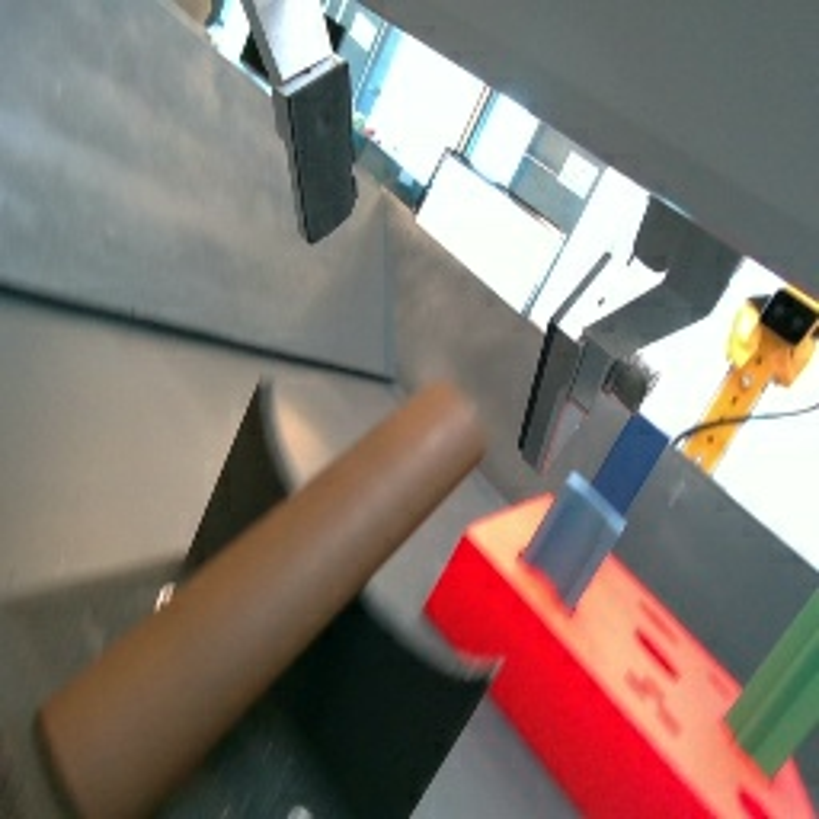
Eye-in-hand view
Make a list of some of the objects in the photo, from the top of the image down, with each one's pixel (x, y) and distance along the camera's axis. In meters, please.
1. red block with slots: [615, 699]; 0.257 m
2. green plastic peg: [779, 708]; 0.302 m
3. black curved holder: [363, 724]; 0.171 m
4. brown cylinder: [116, 740]; 0.118 m

